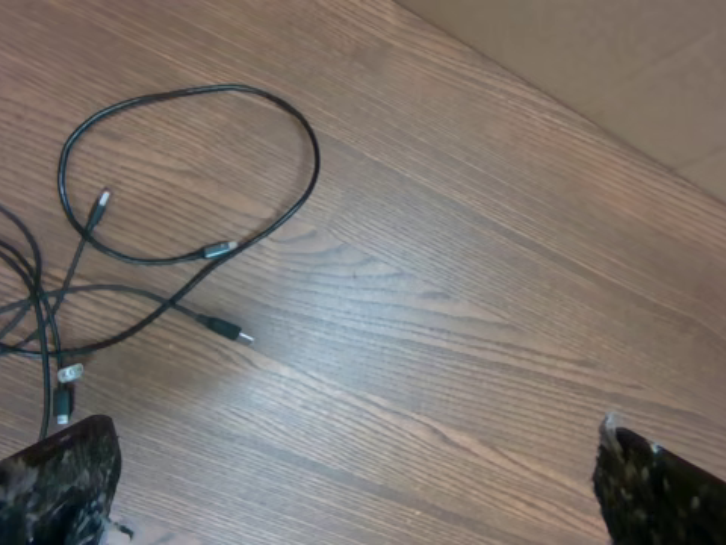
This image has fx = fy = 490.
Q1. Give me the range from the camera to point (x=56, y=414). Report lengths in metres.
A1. Approximately 0.387 m

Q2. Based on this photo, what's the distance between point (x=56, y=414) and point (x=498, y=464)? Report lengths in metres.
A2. Approximately 0.401 m

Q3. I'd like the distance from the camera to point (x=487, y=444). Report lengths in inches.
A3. Approximately 19.3 in

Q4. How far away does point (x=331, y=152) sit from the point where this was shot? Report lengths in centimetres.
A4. Approximately 47.4 cm

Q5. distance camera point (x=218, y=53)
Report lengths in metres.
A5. Approximately 0.453 m

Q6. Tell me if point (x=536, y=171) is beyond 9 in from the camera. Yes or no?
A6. Yes

